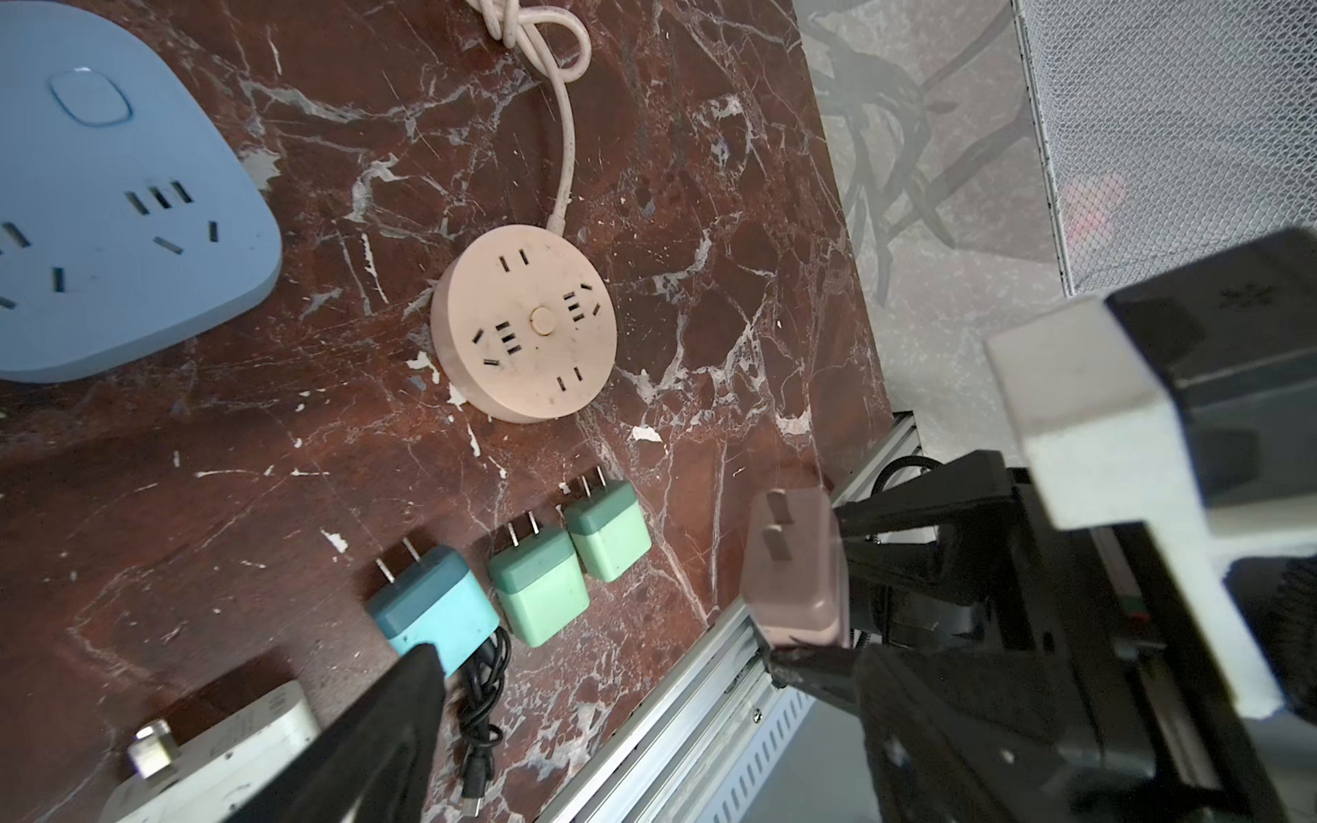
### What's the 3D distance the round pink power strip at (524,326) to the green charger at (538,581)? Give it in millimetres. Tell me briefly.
The distance is about 128 millimetres.

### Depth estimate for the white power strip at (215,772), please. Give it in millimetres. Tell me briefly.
Somewhere near 158 millimetres.

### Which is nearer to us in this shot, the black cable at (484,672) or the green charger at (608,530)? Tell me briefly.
The black cable, by the look of it.

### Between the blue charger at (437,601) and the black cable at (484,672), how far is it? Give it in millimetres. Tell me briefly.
Around 54 millimetres, point to point.

